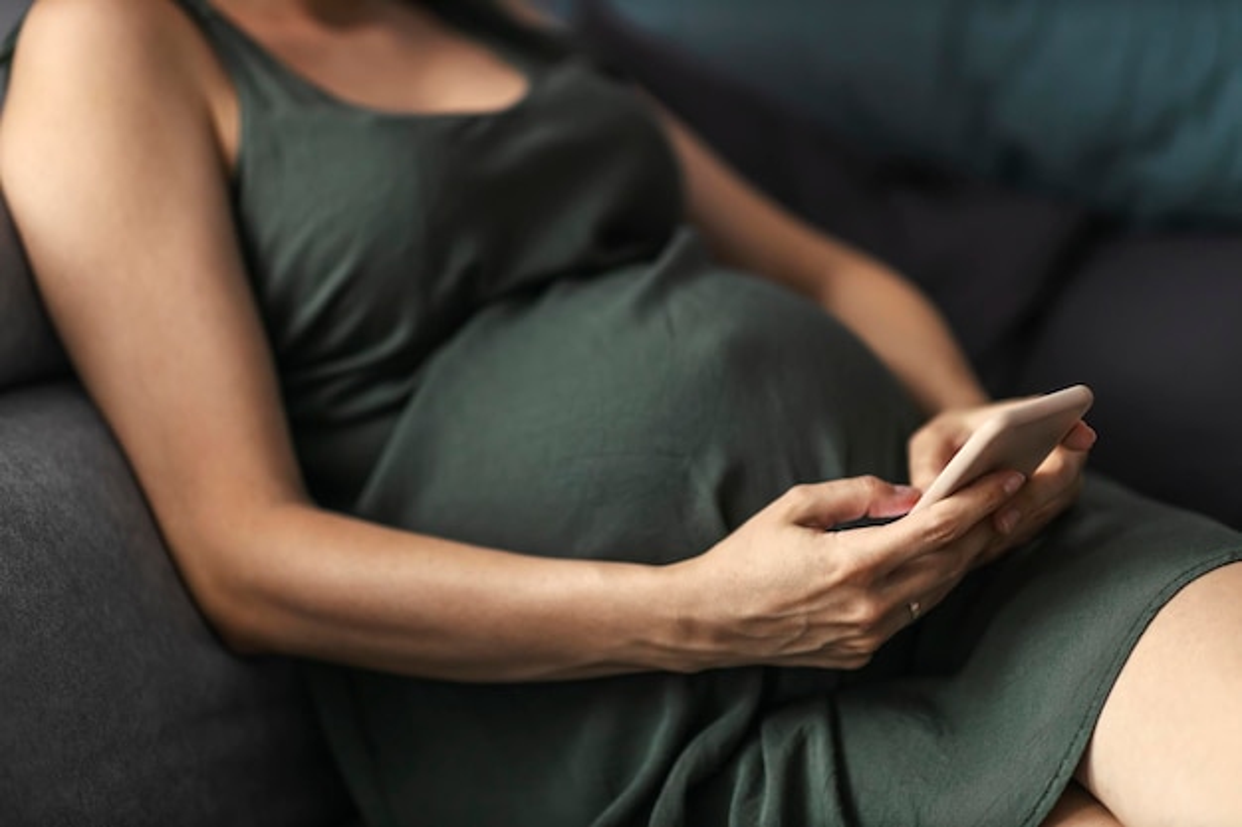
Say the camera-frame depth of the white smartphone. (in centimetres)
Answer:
106.3 cm
